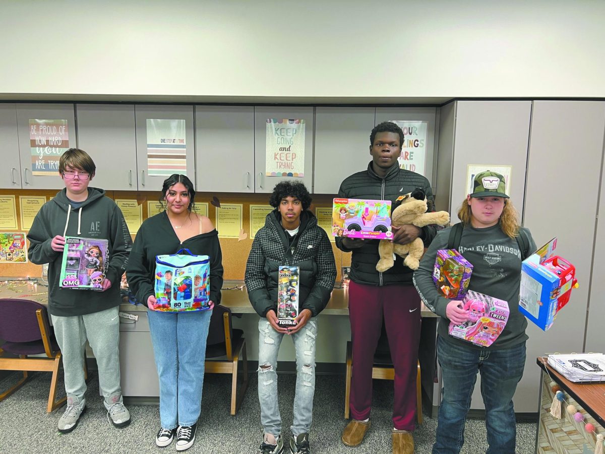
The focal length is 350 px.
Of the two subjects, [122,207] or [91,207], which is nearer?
[91,207]

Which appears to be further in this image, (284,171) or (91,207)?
(284,171)

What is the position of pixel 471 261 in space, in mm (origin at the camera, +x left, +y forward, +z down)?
(-738, 1544, 148)

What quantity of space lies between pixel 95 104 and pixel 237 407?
2344mm

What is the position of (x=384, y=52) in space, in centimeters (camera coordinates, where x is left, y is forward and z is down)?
(-51, 221, -109)

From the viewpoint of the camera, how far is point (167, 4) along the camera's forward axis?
2209 millimetres

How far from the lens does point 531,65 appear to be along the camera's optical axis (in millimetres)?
2160

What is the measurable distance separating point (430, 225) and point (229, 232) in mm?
1644

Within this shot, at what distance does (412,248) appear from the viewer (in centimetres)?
185

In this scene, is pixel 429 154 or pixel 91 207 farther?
pixel 429 154

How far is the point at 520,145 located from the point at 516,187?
10.1 inches

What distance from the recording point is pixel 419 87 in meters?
2.22

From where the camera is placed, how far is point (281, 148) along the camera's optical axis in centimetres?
252

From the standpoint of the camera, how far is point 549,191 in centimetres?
220

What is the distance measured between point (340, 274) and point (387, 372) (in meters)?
0.85

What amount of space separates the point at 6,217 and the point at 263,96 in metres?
2.40

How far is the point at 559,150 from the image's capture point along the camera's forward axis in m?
2.17

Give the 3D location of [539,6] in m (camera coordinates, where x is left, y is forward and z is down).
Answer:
(-1.43, 2.14, -1.33)

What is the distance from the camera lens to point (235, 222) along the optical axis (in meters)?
2.90

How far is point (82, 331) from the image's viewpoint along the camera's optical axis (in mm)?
2137

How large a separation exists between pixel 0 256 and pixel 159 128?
1788 millimetres
